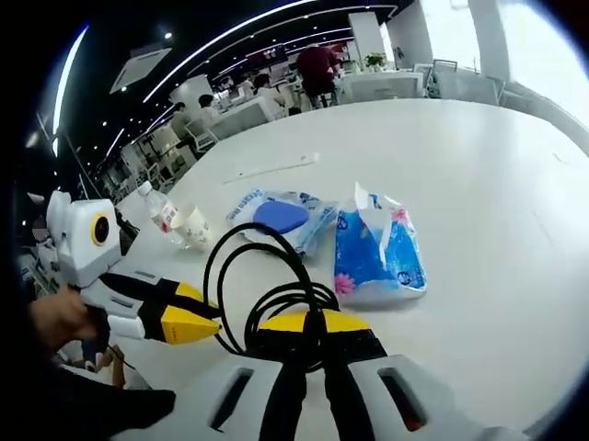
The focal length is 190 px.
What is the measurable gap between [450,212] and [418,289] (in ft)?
0.522

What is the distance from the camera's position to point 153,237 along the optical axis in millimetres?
517

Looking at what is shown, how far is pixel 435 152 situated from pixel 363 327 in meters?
0.464

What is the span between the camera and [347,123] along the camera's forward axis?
63.2 cm

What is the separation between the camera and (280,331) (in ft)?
0.283

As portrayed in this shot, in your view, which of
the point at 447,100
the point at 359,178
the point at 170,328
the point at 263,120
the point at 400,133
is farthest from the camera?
the point at 263,120

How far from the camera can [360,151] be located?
46.2 cm

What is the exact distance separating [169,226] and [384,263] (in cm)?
41.3

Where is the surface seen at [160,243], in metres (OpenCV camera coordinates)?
(-0.460, 0.058, 0.465)

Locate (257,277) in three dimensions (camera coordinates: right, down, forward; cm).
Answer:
(-8.4, 8.3, 28.8)

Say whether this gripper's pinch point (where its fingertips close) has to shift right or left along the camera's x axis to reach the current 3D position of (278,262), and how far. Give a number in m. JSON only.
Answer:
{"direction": "left", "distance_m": 0.062}

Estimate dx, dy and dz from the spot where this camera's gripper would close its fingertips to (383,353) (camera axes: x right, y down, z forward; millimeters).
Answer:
(19, -1, -63)

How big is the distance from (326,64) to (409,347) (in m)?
2.900

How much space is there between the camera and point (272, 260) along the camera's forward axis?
0.303 metres

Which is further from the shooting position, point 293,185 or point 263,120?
point 263,120

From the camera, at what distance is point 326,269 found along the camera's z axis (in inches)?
10.49

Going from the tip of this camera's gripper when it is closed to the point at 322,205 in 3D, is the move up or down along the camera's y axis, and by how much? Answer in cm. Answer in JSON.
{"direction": "up", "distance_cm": 8.9}

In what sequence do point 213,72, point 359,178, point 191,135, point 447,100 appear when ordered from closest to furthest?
point 359,178, point 447,100, point 191,135, point 213,72

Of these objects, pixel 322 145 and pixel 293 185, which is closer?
pixel 293 185

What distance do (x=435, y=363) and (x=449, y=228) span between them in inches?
7.67

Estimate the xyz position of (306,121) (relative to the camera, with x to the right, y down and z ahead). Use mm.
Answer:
(-18, -459, 779)

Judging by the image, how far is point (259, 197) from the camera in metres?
0.410

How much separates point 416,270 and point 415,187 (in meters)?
0.182

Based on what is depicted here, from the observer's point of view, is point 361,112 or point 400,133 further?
point 361,112

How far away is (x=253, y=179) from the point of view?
52.0cm

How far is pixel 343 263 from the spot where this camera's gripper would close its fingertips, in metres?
0.118

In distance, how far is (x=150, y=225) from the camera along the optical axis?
0.600m
